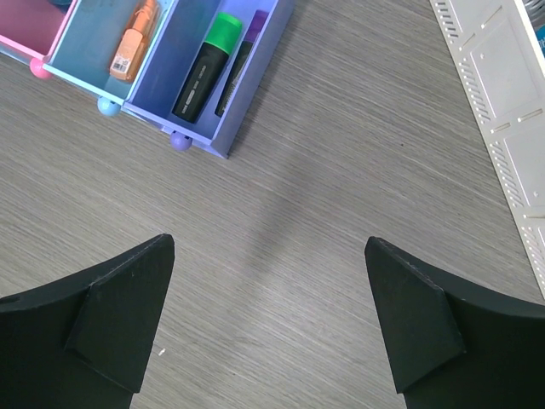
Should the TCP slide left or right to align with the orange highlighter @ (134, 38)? left
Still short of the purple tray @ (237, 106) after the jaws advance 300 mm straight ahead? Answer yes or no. no
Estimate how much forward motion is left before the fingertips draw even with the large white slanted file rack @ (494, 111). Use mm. 160 mm
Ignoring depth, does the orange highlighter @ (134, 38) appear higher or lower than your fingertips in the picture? higher
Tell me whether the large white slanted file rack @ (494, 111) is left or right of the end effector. right
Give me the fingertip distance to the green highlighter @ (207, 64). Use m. 0.223 m
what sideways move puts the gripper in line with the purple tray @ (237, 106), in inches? left: 1.1 in
